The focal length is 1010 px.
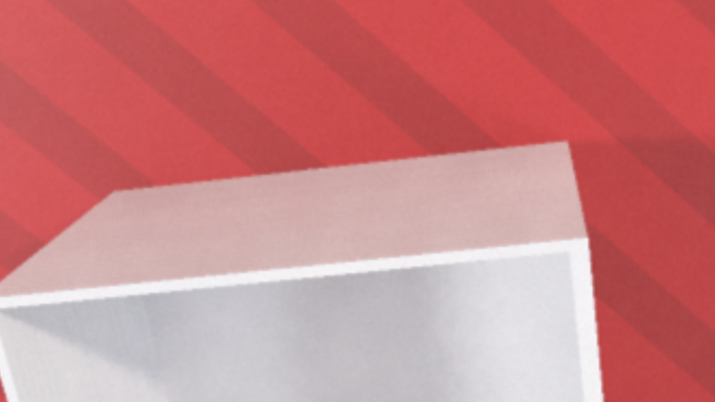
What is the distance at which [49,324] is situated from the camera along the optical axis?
0.214 m

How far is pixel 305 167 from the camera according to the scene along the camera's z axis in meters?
0.248

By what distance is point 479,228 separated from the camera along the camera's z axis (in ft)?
0.612

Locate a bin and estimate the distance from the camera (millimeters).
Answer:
(320,396), 263 millimeters

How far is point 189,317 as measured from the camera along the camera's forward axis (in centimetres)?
26.2

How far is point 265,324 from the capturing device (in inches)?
10.20

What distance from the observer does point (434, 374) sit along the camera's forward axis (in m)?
0.257

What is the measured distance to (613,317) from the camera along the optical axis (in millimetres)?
248

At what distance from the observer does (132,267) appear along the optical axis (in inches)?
7.76
